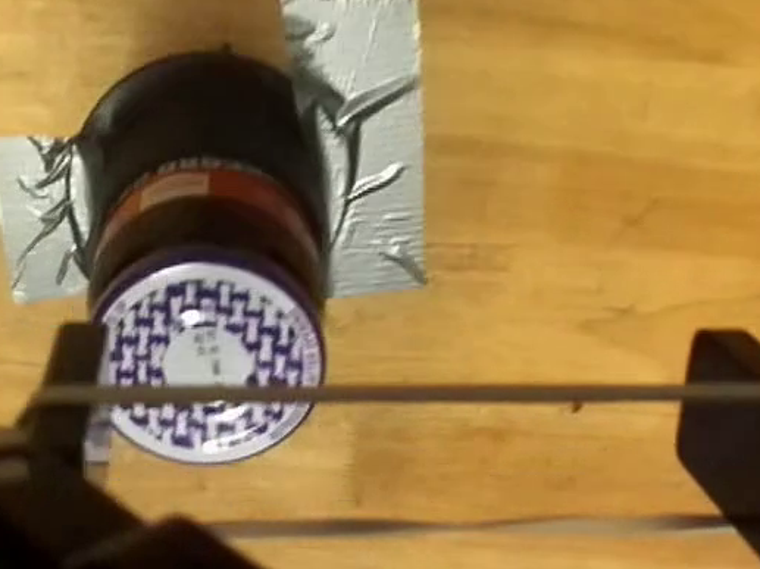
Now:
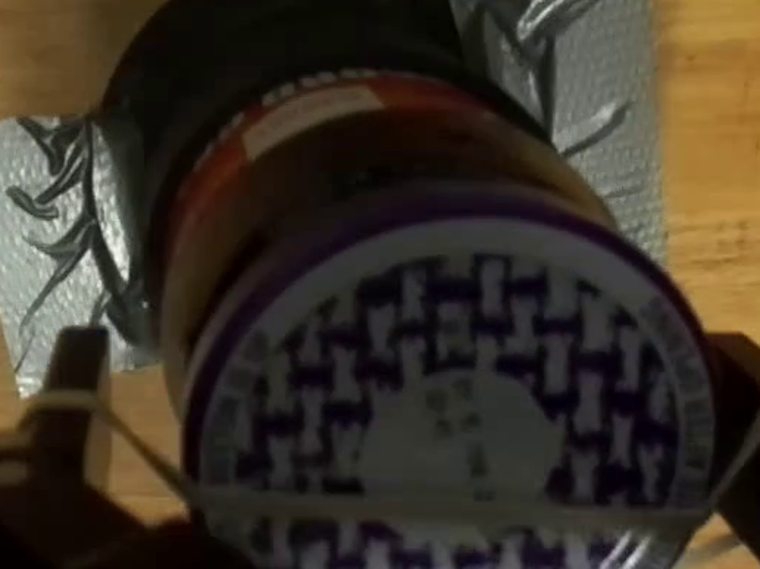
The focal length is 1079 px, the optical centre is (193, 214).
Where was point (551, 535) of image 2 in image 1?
[247, 403]
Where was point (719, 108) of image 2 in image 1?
[460, 175]
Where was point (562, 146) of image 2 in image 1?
[360, 189]
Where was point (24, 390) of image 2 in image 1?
[17, 300]
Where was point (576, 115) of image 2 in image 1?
[372, 170]
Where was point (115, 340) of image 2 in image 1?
[76, 276]
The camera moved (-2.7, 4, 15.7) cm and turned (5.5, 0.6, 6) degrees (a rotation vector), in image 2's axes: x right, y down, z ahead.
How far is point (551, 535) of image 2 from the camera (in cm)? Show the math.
Same point in image 1: (247, 403)
Lens distortion: small
Without the rotation = (247, 403) rotated by (-5.5, -0.6, -6) degrees = (262, 505)
Disparity in x = 262 − 551 = -289 px
Pixels from centre = 262 − 193 = 69 px
Depth = (focal length × move right − pixels from centre × move ahead) / disparity = (1079 × (-2.7) − 69 × 15.7) / (-289) = (-2913.3 − 1083.3) / (-289) = -3996.6 / (-289) = 13.8 cm
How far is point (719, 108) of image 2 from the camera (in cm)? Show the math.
Same point in image 1: (460, 175)
Lens distortion: small
Without the rotation = (460, 175) rotated by (-5.5, -0.6, -6) degrees = (448, 251)
Disparity in x = 448 − 719 = -271 px
Pixels from centre = 448 − 193 = 255 px
Depth = (focal length × move right − pixels from centre × move ahead) / disparity = (1079 × (-2.7) − 255 × 15.7) / (-271) = (-2913.3 − 4003.5) / (-271) = -6916.8 / (-271) = 25.5 cm
